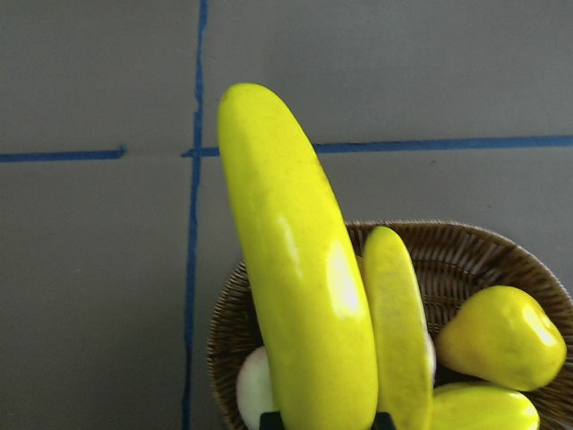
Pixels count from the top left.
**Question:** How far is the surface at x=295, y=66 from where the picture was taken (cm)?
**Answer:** 43.9

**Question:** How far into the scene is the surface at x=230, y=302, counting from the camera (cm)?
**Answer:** 38.1

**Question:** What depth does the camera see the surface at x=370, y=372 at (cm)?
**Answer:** 12.5

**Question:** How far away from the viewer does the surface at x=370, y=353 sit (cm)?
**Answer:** 12.6

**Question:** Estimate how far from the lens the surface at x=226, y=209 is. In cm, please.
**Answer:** 43.5

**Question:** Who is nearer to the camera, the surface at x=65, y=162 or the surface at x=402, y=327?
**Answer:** surface at x=402, y=327

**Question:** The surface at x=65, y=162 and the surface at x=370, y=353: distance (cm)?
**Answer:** 46.3

